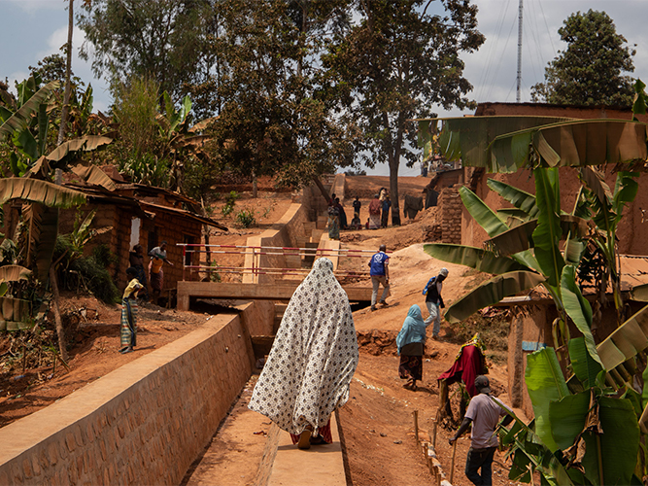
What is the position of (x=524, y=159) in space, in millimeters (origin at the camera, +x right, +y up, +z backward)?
(1728, 717, -5487)

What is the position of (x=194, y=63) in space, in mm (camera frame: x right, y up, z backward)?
(-7889, 10949, -39119)

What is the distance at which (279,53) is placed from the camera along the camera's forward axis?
2983 cm

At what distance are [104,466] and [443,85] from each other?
33.7 meters

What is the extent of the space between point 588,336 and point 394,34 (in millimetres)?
31878

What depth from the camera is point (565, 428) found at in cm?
457

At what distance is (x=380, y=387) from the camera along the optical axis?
12.4 m

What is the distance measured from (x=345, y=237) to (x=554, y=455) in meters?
24.0

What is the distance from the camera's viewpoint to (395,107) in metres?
33.4

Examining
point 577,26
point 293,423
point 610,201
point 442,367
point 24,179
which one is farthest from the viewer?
point 577,26

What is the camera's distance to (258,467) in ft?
26.4

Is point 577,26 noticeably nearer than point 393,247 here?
No

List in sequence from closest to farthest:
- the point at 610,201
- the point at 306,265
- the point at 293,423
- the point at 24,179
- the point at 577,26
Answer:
1. the point at 293,423
2. the point at 610,201
3. the point at 24,179
4. the point at 306,265
5. the point at 577,26

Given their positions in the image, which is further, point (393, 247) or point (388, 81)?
point (388, 81)

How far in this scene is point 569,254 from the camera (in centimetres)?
698

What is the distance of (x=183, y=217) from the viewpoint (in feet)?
59.3

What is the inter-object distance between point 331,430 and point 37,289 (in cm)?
628

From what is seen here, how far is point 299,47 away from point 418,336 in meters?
22.1

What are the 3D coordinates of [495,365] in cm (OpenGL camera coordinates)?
(396, -283, -1465)

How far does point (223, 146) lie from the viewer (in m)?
29.4

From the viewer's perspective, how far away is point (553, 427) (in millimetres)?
4574

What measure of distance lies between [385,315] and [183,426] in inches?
369
